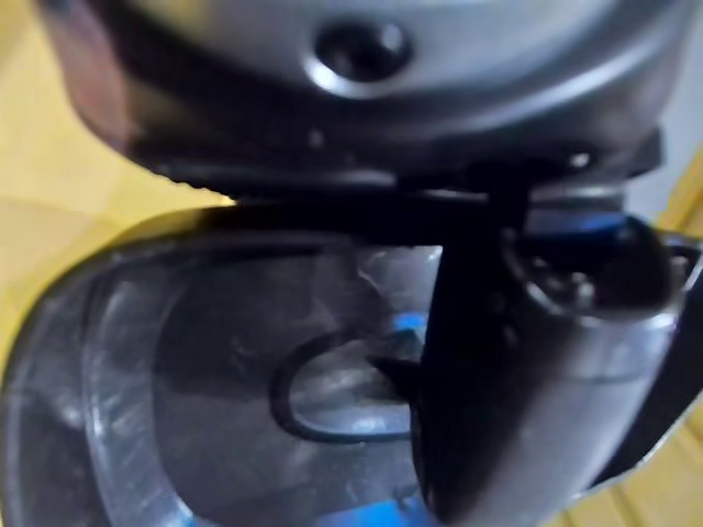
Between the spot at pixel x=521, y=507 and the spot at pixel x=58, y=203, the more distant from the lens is the spot at pixel x=58, y=203.
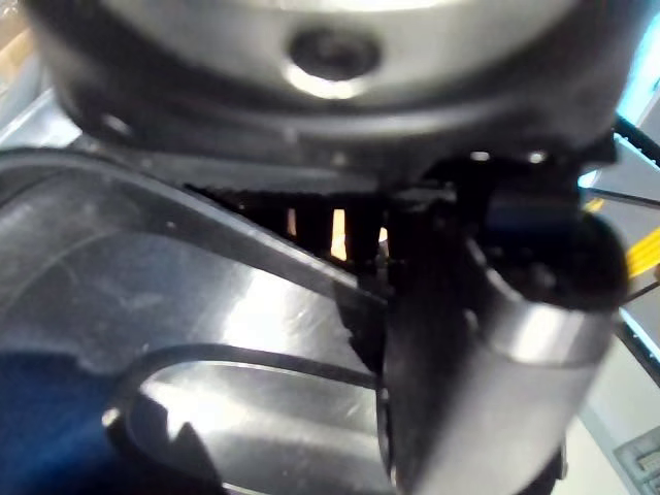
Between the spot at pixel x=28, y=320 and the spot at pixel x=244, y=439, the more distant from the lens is the spot at pixel x=244, y=439.
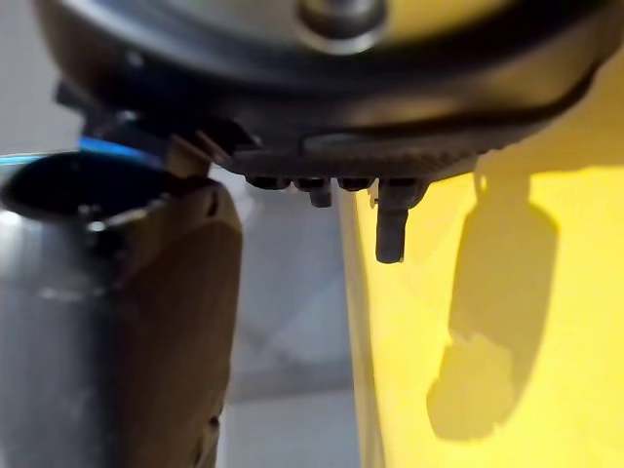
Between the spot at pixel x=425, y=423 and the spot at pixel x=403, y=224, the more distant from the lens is the spot at pixel x=425, y=423.
